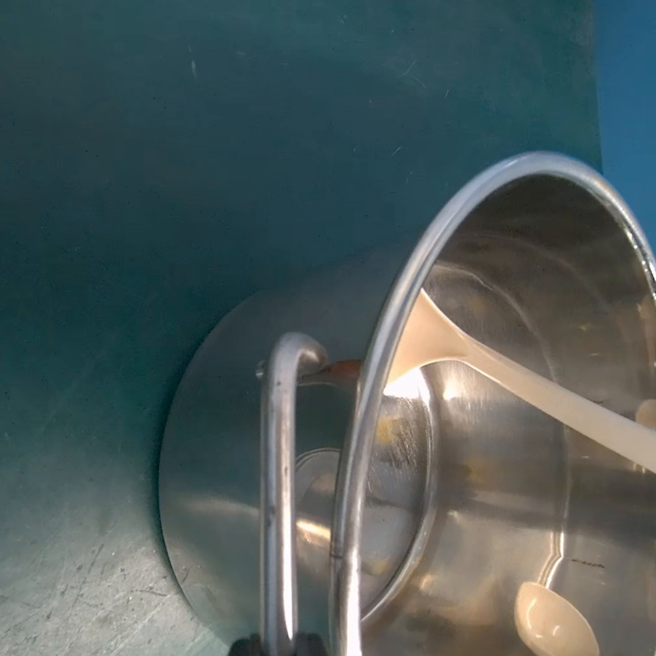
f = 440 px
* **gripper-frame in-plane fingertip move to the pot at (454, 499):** right by 13.6cm, then down by 15.3cm
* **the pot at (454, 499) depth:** 35.3cm
